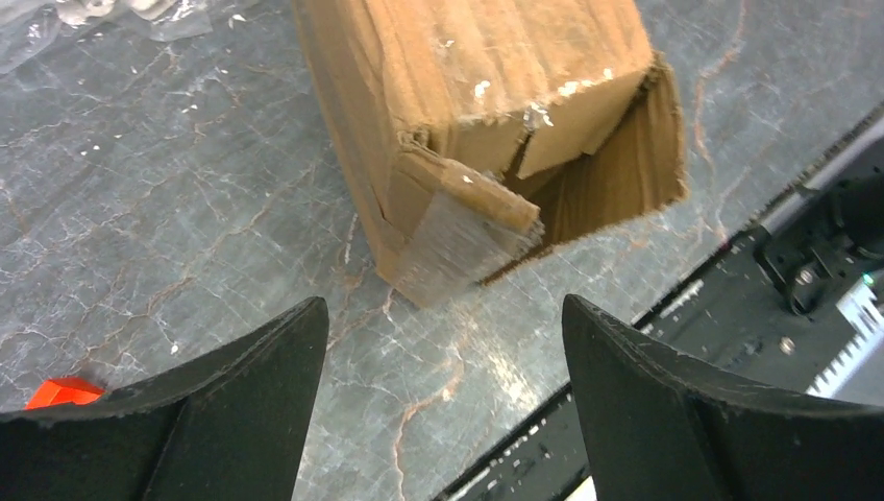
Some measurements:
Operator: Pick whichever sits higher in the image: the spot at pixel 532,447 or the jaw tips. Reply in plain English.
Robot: The jaw tips are higher in the image.
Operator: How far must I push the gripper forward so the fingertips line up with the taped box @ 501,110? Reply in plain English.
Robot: 21 mm forward.
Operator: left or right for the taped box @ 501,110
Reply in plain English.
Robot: That's right.
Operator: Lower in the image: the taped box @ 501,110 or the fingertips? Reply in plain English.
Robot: The fingertips are lower in the image.
